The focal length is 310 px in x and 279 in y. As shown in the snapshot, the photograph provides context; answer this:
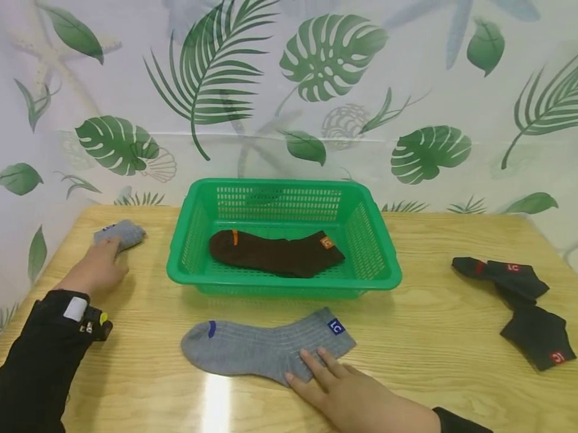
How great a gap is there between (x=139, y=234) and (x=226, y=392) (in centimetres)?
35.7

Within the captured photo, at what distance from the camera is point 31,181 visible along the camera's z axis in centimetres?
48.1

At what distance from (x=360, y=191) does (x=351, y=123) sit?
0.142 m

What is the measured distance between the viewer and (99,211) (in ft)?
2.157

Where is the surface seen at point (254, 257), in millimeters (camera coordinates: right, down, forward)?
(-66, 87, 593)

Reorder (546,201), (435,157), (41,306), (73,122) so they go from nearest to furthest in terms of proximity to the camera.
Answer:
1. (41,306)
2. (73,122)
3. (435,157)
4. (546,201)

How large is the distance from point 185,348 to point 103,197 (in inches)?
16.74

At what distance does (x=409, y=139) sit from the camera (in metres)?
0.598

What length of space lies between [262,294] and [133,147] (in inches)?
15.29

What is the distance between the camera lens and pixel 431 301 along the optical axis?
0.570 m

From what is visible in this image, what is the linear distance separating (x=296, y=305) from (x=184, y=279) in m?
0.200

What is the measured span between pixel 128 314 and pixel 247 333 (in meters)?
0.201

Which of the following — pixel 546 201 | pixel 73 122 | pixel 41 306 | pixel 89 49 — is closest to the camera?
pixel 41 306

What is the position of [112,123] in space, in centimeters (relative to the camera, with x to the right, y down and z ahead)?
(-31.2, -18.3, 52.4)

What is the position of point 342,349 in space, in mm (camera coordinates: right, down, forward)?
(80, 224, 485)

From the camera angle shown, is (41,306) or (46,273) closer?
(41,306)

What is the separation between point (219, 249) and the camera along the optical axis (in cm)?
59.4

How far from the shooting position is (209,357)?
45.0cm

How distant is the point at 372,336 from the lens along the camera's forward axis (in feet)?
1.668

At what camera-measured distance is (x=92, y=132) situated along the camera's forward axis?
538 mm

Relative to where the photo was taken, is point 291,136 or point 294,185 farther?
point 294,185

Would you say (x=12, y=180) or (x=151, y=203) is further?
(x=151, y=203)

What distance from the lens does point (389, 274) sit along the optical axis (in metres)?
0.474
